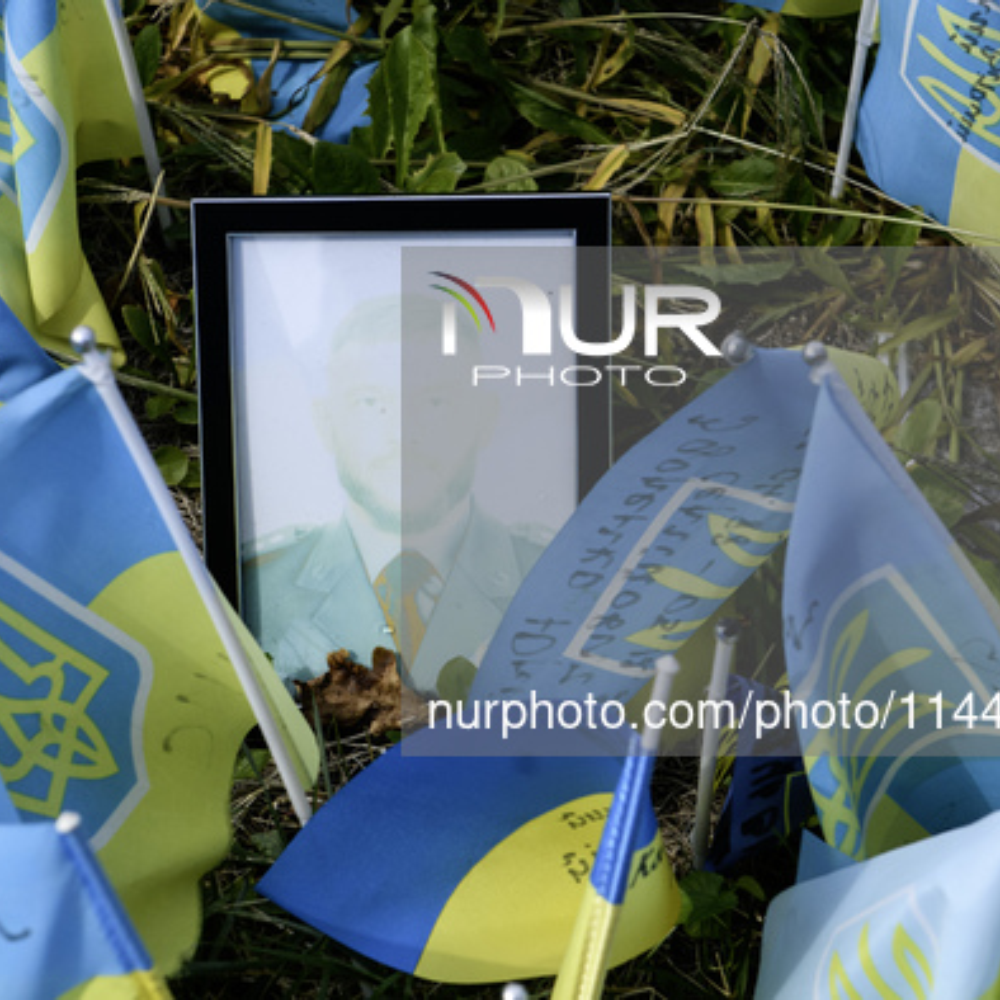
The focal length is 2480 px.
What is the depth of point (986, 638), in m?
0.95
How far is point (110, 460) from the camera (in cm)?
98.4
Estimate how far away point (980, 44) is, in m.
1.16
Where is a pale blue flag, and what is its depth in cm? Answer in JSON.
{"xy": [914, 666], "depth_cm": 99.1}
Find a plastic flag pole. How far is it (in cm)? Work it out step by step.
Pixel: (194, 562)
Edges: (82, 328), (310, 815)
Apparent size = √((310 - 82)² + (815 - 328)²) = 538 px
Actual size ≈ 20.7 cm
Depth = focal length · actual size / apparent size = 2480 · 20.7 / 538 = 95.4 cm
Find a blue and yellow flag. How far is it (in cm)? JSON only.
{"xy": [79, 648], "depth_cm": 99.1}
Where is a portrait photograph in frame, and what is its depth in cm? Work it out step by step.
Pixel: (351, 420)
Edges: (361, 663), (402, 201)
Apparent size = √((402 - 361)² + (663 - 201)²) = 464 px
Actual size ≈ 22.9 cm
Depth = focal length · actual size / apparent size = 2480 · 22.9 / 464 = 122.4 cm
